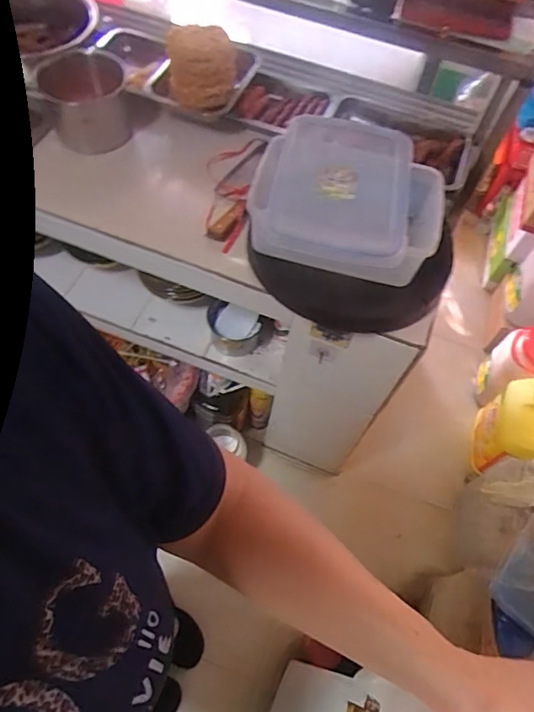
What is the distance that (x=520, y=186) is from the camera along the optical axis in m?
2.007

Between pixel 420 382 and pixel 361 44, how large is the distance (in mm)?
1194

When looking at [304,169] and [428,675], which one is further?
[304,169]

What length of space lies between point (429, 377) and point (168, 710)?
1.275 m

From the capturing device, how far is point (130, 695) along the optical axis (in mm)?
302

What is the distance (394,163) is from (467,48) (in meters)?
0.194

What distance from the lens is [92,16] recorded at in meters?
1.032

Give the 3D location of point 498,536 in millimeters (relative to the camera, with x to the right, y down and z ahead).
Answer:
(587, 459, 1281)

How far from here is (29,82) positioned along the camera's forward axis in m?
0.956

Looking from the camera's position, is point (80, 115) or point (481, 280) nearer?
point (80, 115)

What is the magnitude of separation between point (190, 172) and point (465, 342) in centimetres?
128.0

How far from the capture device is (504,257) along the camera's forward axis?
1.918 m

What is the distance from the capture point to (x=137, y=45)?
114.0 cm

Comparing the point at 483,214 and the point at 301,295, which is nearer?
the point at 301,295

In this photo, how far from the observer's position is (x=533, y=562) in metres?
0.824

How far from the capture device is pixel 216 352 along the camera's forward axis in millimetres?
1253

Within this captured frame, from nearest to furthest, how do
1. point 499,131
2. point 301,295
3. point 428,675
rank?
1. point 428,675
2. point 301,295
3. point 499,131

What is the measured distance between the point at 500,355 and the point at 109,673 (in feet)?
5.300

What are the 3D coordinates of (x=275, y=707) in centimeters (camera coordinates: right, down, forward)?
(2.0, 88.2, 126.5)

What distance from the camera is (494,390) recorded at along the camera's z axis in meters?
1.626

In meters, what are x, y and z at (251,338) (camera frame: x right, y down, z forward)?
(-0.038, -0.042, 1.231)

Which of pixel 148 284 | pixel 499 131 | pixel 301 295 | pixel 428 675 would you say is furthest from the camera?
pixel 148 284

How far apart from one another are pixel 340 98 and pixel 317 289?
0.527m
